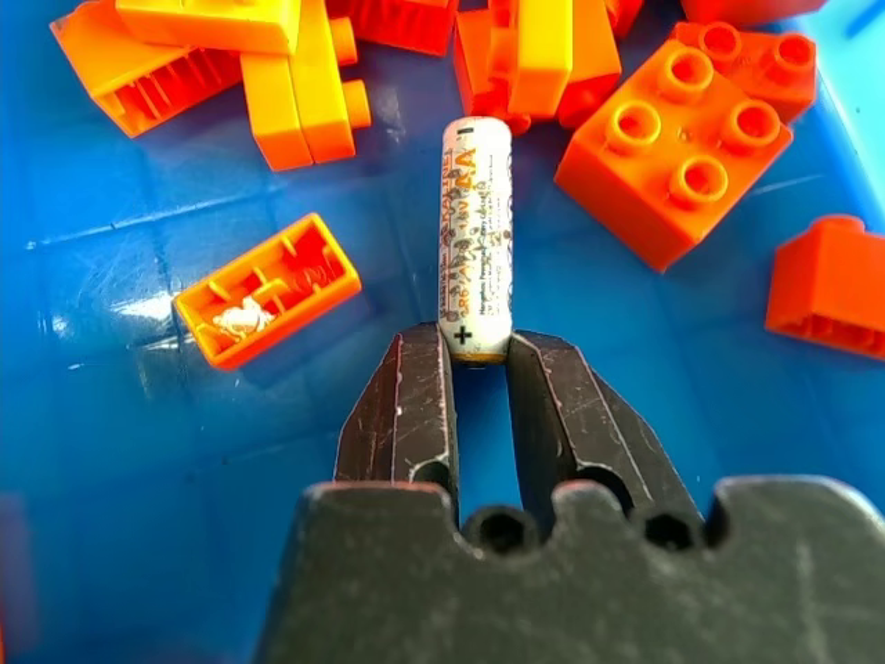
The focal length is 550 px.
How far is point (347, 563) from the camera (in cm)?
5.0
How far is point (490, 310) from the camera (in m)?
0.105
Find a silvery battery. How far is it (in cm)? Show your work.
Location: (473, 235)
Endpoints: (475, 118), (475, 363)
Span in pixels = 363 − 118 = 245 px
Real span ≈ 5.1 cm
Distance = focal length × real span / span in pixels = 550 × 5.1 / 245 = 11.4 cm
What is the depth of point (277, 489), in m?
0.109
